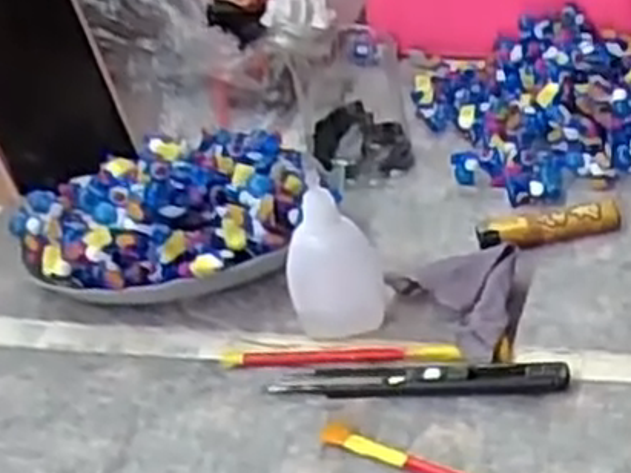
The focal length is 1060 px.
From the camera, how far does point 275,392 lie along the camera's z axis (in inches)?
20.61

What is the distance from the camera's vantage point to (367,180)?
2.149 ft

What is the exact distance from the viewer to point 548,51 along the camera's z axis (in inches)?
26.15

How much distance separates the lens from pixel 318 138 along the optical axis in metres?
0.66

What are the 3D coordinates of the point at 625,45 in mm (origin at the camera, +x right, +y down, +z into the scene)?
(204, -128, 685)

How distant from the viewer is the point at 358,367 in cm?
52.2

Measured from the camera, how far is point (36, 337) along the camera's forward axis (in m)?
0.60

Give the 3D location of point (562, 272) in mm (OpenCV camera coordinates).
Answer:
(131, 19, 553)

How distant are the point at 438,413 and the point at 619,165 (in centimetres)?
21.6

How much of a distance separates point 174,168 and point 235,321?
85 mm

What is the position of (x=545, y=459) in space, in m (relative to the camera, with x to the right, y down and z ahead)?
(0.101, 0.099, 0.457)

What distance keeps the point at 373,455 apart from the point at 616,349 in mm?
130

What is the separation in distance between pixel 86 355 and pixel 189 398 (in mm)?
76

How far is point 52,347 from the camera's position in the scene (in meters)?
0.59

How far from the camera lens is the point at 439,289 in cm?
53.6

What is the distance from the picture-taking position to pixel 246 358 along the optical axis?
21.40 inches
